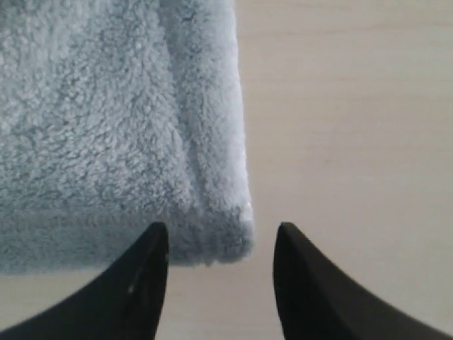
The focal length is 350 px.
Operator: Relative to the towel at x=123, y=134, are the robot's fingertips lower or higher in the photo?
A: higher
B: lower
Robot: B
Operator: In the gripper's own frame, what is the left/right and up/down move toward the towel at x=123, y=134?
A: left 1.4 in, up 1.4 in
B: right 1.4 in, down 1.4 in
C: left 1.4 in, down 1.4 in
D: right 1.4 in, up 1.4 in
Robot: A
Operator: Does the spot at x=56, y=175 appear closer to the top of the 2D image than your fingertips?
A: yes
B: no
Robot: A
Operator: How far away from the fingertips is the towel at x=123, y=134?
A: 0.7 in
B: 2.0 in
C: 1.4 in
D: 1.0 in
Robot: B
